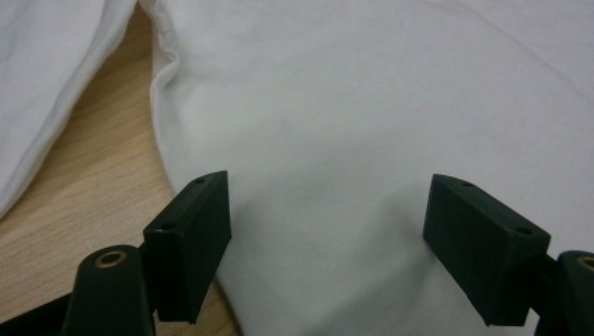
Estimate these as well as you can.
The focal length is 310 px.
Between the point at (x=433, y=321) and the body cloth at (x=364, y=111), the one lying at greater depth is the body cloth at (x=364, y=111).
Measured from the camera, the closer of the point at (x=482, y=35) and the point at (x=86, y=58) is the point at (x=86, y=58).
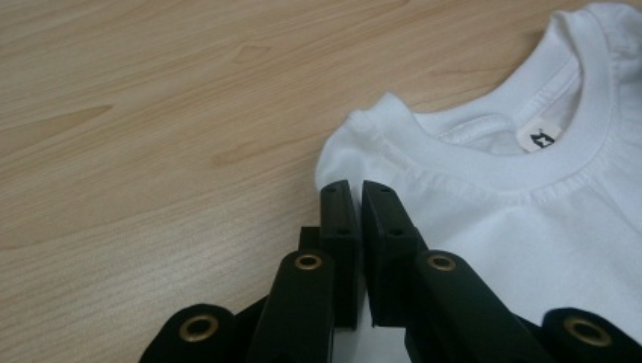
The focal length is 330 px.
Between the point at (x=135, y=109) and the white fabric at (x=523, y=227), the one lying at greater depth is the point at (x=135, y=109).
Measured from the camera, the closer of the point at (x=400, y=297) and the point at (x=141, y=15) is the point at (x=400, y=297).
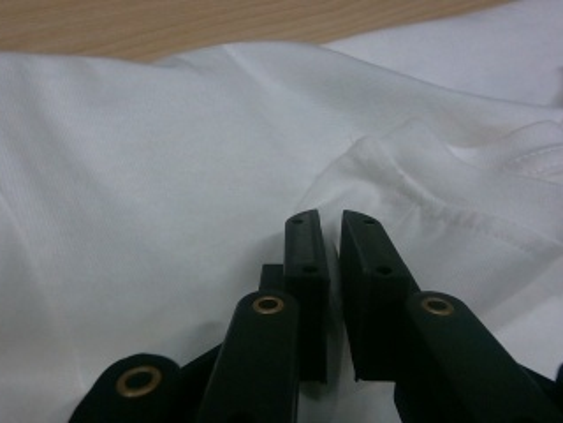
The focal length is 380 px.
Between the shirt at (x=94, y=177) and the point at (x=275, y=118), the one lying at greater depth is the point at (x=275, y=118).
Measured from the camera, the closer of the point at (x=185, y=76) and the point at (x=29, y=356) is the point at (x=29, y=356).
